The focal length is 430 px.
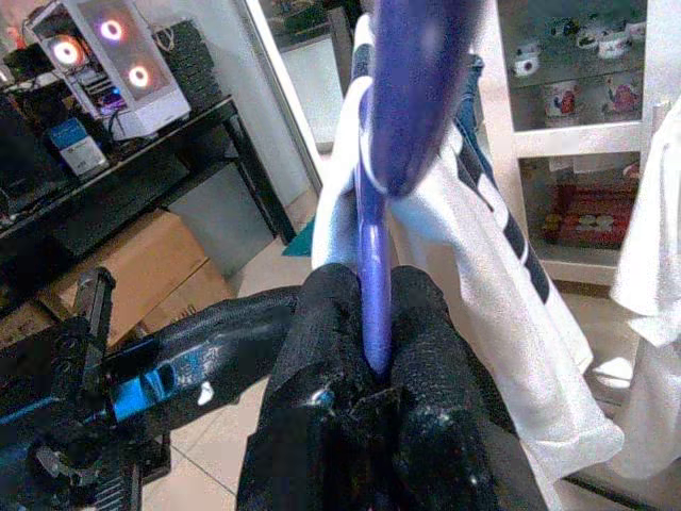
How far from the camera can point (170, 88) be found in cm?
129.2

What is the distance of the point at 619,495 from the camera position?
2.379 ft

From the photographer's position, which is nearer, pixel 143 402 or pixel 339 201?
pixel 339 201

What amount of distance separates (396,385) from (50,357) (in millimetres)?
116

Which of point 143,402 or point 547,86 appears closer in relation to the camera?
point 143,402

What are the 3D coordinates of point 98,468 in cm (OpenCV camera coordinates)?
(-7.6, 6.9, 12.9)

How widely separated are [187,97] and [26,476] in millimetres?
1416

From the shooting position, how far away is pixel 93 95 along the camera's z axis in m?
1.28

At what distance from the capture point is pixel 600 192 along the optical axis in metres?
0.97

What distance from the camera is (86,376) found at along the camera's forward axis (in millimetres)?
124

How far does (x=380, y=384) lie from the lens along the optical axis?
0.07 meters

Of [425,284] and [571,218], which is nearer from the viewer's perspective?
[425,284]

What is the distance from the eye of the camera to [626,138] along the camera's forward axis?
0.79 meters

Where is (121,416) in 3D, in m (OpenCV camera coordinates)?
(-0.070, 0.053, 0.131)

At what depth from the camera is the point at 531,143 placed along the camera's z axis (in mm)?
883

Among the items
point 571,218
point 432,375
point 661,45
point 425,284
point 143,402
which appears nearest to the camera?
point 432,375

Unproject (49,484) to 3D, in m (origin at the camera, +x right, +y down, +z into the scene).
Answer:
(-0.084, 0.068, 0.118)

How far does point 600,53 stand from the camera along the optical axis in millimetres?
802

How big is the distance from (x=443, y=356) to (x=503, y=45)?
0.94m

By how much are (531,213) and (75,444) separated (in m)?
1.04

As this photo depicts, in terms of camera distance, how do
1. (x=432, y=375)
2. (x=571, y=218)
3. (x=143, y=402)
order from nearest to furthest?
1. (x=432, y=375)
2. (x=143, y=402)
3. (x=571, y=218)

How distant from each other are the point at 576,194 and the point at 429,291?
1079 millimetres

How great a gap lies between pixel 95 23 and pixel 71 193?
468mm
